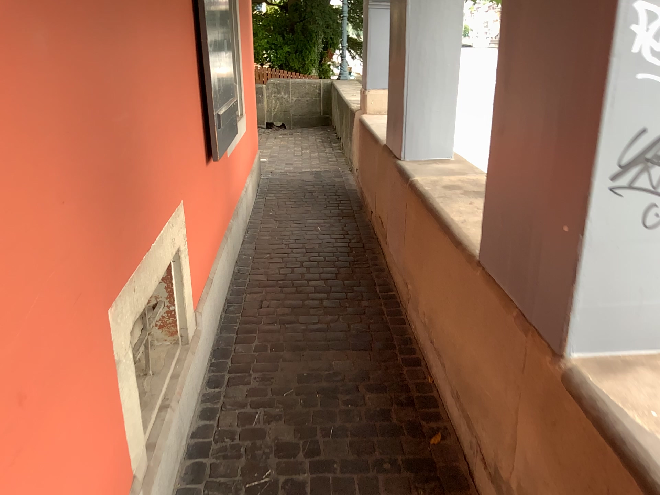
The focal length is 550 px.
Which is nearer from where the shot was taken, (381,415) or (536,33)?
(536,33)

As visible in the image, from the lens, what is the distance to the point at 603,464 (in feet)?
3.43

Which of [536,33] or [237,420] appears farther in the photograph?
[237,420]

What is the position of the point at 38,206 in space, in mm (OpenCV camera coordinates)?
(-487, -71, 935)

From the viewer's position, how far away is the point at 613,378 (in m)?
1.15

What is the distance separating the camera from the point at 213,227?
2.92m

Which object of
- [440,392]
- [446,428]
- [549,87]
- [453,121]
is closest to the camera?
[549,87]

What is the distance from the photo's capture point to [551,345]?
1.27 m

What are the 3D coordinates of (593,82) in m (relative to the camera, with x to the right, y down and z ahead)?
(0.52, -0.32, 1.06)

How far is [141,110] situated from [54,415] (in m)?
0.94

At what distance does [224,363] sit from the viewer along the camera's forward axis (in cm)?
250

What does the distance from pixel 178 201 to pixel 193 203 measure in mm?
298

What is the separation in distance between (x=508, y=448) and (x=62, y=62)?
145 cm

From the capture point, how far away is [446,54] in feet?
10.0

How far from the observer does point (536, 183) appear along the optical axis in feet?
4.27

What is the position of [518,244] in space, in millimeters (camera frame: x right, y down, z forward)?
(508, -7, 1439)

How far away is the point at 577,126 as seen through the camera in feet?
3.68

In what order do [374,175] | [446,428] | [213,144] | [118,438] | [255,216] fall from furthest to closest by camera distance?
[255,216] → [374,175] → [213,144] → [446,428] → [118,438]

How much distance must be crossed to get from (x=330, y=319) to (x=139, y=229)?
1497 millimetres

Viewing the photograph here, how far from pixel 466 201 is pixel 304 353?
39.9 inches

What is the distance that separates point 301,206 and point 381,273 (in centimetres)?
158

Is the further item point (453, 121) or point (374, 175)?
point (374, 175)

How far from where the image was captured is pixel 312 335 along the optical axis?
2732 mm
